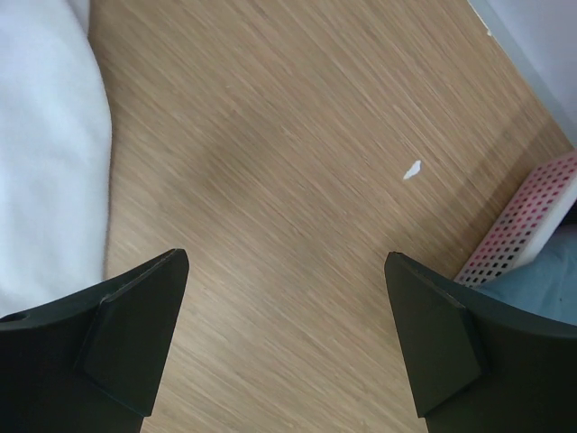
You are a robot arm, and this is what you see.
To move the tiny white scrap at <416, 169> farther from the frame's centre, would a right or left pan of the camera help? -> left
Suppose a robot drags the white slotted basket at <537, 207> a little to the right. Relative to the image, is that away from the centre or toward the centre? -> away from the centre
